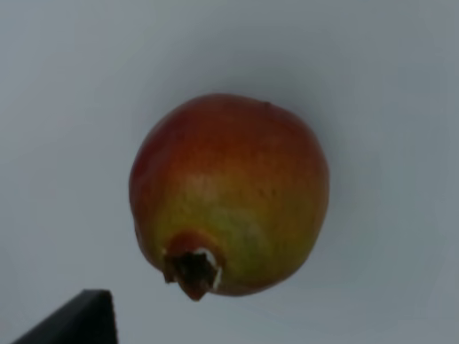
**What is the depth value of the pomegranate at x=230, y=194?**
approx. 178 mm

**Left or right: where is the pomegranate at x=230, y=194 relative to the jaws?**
left

